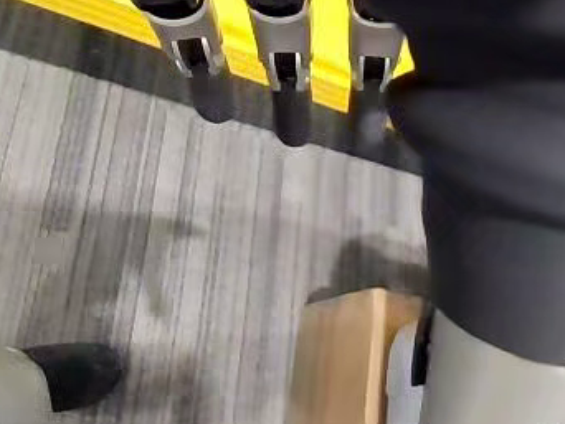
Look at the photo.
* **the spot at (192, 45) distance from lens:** 15 cm
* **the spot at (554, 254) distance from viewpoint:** 6 cm
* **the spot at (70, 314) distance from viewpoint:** 59 cm
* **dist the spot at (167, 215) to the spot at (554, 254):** 60 cm
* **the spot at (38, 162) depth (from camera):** 62 cm
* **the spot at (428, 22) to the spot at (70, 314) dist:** 59 cm
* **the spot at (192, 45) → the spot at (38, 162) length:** 52 cm
